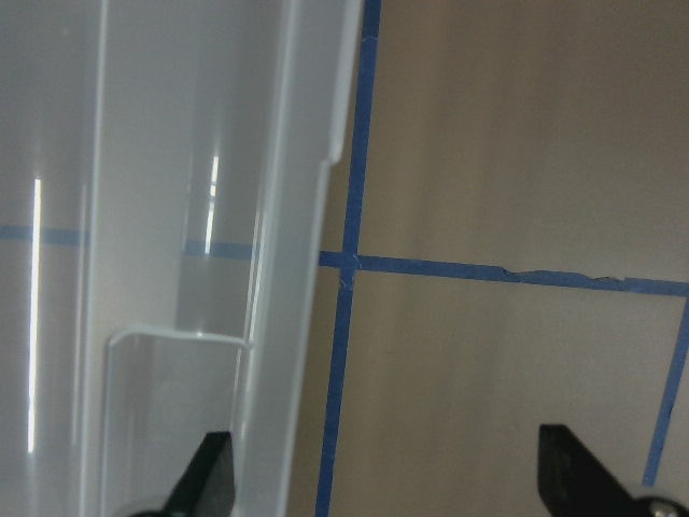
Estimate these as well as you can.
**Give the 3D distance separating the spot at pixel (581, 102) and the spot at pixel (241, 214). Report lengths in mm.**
224 mm

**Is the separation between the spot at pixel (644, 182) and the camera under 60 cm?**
yes

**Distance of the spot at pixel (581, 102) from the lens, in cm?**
31.3 cm

